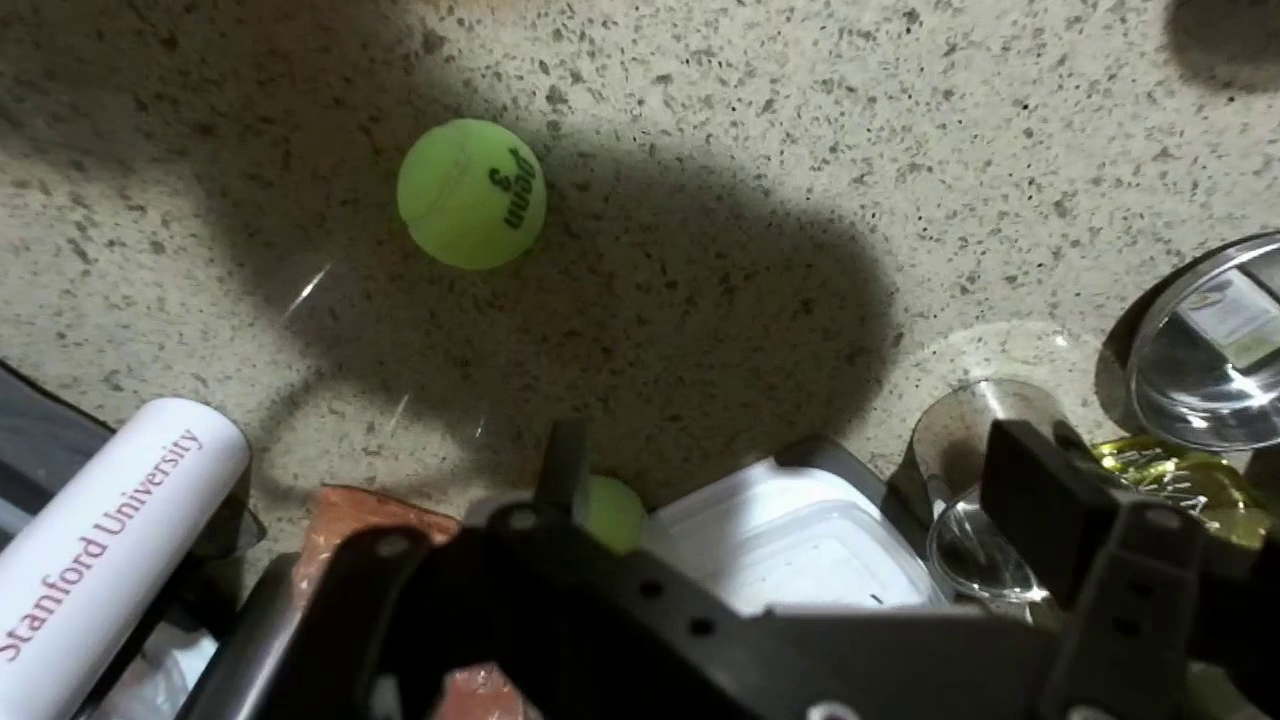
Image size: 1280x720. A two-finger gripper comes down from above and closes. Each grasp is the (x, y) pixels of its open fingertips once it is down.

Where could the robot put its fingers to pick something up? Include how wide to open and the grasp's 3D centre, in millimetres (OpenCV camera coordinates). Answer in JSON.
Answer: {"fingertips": [[392, 132], [558, 240]], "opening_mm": 86, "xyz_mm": [-77, -79, 337]}

